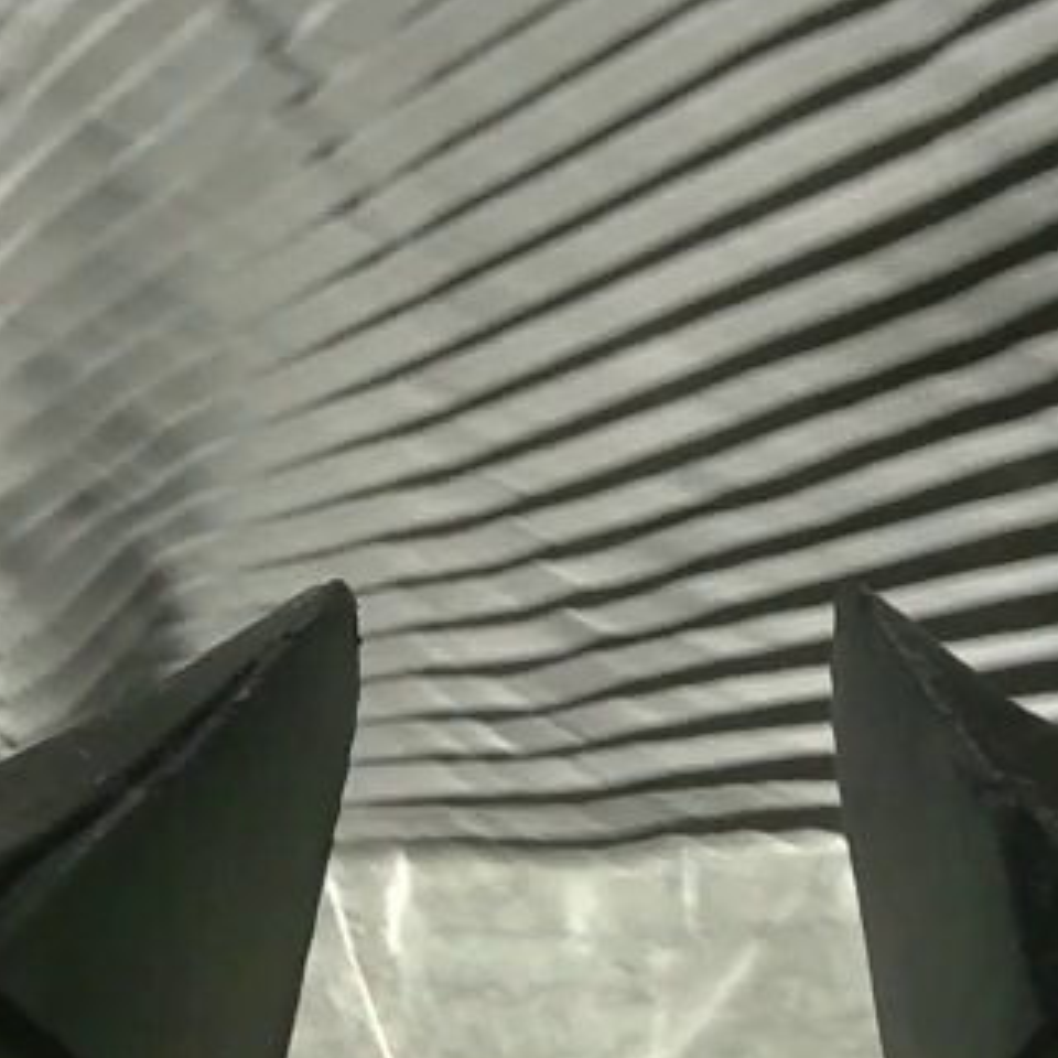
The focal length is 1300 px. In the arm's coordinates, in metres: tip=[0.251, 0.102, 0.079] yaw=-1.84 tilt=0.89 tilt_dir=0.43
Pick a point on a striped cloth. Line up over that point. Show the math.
Striped cloth: at (590, 163)
Spot straight below the gripper: (878, 498)
Gap right in the image ≈ -0.056 m
Gap up in the image ≈ 0.050 m
Image right, in the arm's axes = (cos(yaw), sin(yaw)) = (cos(-1.84), sin(-1.84)) = (-0.266, -0.964)
Image up, in the arm's axes = (-sin(yaw), cos(yaw)) = (0.964, -0.266)
Move = gap right × image right + gap up × image up = -0.056 × (-0.266, -0.964) + 0.050 × (0.964, -0.266) = (0.063, 0.041) m
New position = tip + move = (0.251, 0.102) + (0.063, 0.041) = (0.314, 0.143) m
Length of the move = √(0.063² + 0.041²) = 0.075 m
Lined up before the move (within 0.02 m)? 0.075 ≥ 0.02, so no
